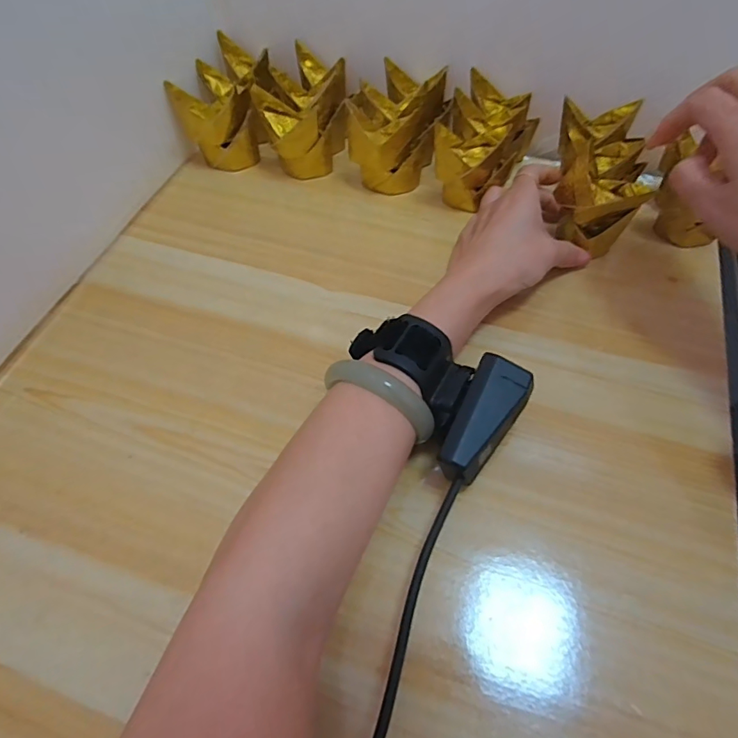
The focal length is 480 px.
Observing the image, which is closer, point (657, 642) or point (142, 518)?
point (657, 642)

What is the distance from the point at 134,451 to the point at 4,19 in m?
0.374

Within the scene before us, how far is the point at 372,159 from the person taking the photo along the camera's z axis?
0.391 metres

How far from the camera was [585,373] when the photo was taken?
30.8cm

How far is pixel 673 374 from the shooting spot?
0.995 ft

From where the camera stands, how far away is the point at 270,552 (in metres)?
0.184

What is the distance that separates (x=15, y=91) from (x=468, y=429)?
44.4 centimetres

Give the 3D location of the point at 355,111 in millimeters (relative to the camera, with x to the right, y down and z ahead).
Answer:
(-9, -207, 378)

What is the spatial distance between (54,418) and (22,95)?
0.277 meters

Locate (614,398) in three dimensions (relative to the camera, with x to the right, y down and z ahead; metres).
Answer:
(0.156, 0.017, 0.297)

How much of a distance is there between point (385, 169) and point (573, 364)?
220mm

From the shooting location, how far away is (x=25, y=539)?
0.907ft

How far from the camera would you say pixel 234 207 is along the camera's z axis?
416 mm

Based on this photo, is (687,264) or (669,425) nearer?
(669,425)

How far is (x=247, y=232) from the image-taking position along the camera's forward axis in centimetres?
39.6

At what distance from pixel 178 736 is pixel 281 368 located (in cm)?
20.5

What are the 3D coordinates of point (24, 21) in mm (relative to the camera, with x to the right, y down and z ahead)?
(-281, -287, 400)

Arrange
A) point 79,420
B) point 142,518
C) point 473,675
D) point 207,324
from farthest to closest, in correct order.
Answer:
point 207,324, point 79,420, point 142,518, point 473,675

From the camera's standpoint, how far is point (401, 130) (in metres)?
0.375

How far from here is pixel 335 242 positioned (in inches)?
15.03

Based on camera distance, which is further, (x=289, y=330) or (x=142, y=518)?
(x=289, y=330)

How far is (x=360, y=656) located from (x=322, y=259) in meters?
0.262

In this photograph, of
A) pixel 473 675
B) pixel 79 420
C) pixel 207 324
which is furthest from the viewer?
pixel 207 324
